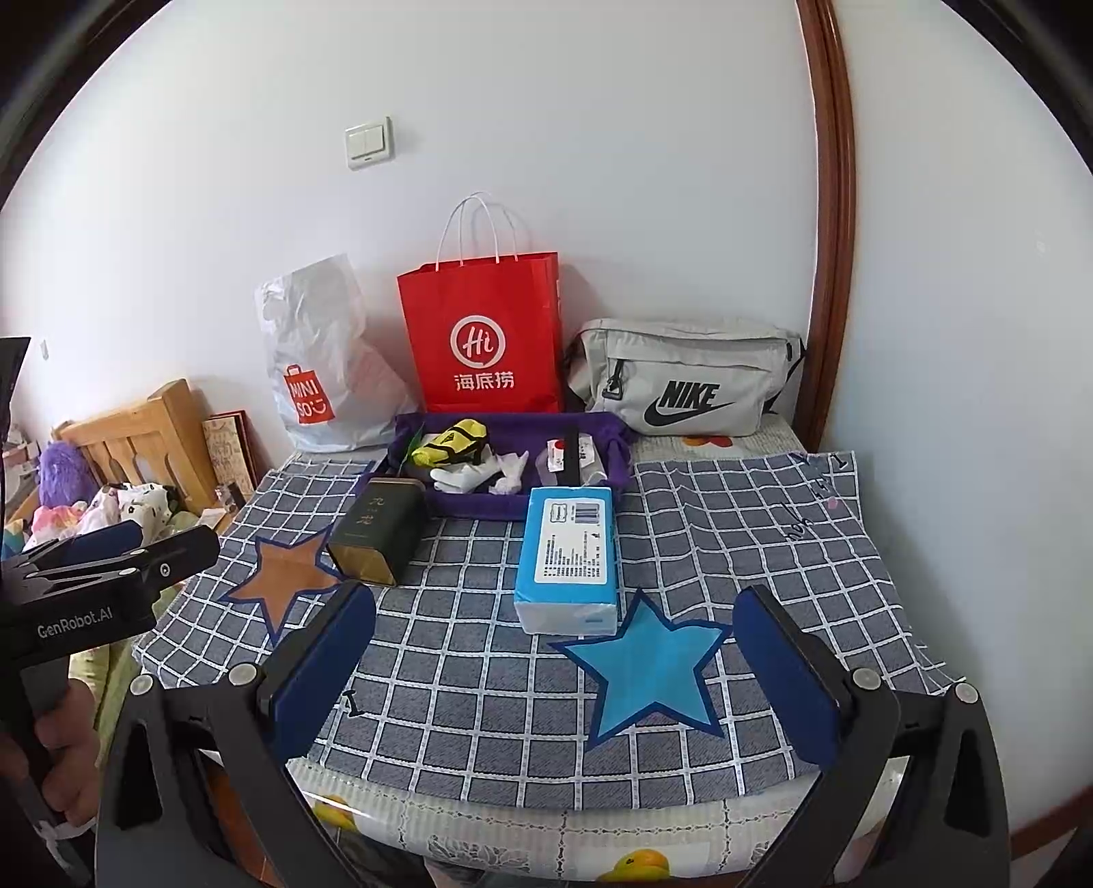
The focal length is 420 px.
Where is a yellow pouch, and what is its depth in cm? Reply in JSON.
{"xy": [455, 441], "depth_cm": 55.5}
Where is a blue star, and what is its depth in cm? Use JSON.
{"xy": [649, 667], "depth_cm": 33.6}
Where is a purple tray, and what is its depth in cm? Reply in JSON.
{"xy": [465, 506], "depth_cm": 50.5}
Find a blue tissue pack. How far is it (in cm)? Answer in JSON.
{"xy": [568, 554], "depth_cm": 38.6}
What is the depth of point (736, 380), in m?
0.598
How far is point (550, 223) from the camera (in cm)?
61.3
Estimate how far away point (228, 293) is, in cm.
66.5
